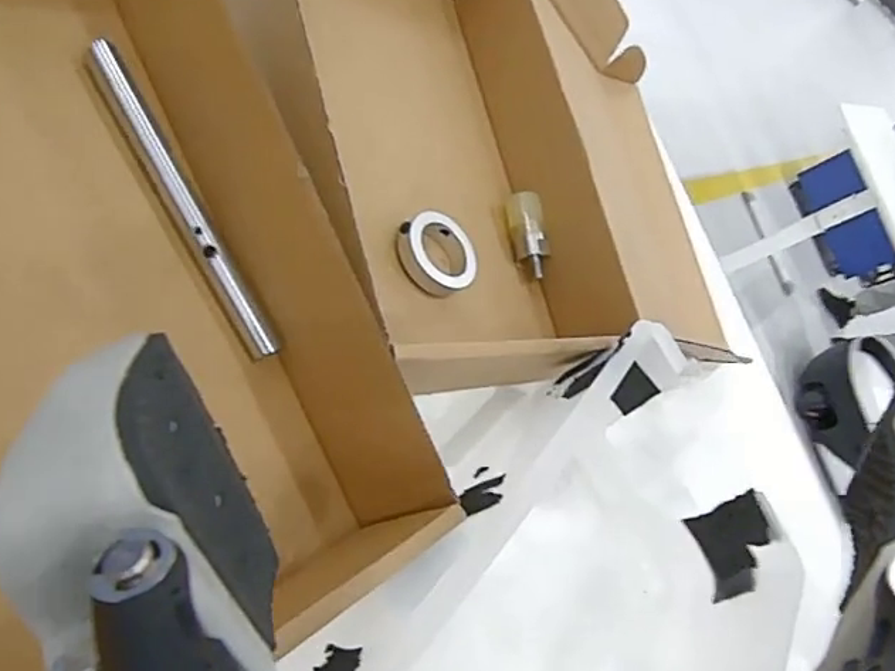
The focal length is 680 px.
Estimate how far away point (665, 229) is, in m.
0.662
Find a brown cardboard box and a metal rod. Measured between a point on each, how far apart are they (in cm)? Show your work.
Brown cardboard box: at (446, 68), depth ≈ 48.9 cm
Metal rod: at (105, 58), depth ≈ 28.4 cm
Offset in the image plane ≈ 14.4 cm
Depth offset = 48.9 - 28.4 = 20.5 cm
Total distance = sqrt(offset in the image plane^2 + depth offset^2) = sqrt(14.4^2 + 20.5^2) = 25.1 cm
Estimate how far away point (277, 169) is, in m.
0.286
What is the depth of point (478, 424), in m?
0.396
